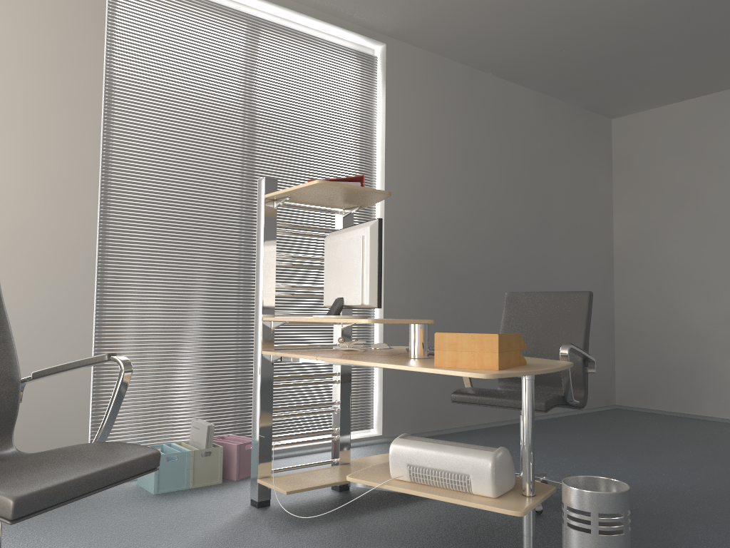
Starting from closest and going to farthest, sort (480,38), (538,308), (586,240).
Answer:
(538,308) < (480,38) < (586,240)

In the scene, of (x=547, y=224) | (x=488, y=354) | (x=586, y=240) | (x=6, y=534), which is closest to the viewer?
(x=488, y=354)

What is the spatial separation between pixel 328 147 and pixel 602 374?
373 centimetres

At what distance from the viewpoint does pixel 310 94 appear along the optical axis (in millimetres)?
4359

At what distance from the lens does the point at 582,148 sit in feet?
20.6

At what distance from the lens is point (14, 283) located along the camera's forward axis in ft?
10.3

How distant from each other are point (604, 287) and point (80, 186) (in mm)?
5031

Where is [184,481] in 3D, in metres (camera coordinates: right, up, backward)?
(-0.93, -1.07, -3.26)

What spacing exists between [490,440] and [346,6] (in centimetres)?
323

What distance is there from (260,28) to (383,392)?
2.63 meters

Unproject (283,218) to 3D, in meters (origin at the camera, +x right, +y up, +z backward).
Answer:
(-0.54, 0.37, -4.18)

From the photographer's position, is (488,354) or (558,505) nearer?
(488,354)

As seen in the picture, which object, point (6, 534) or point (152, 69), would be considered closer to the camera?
point (6, 534)

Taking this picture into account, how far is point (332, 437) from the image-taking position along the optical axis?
10.7 feet

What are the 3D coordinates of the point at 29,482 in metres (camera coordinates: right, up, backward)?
(-0.71, -0.44, -1.33)

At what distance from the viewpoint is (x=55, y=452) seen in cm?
162

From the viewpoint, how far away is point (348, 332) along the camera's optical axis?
131 inches

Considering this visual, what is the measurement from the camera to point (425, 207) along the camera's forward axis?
490 centimetres

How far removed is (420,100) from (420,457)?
3294 mm

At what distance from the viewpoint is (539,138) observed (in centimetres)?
584

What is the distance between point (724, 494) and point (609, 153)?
13.6ft

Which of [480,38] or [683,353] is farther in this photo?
[683,353]

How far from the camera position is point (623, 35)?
15.3 ft
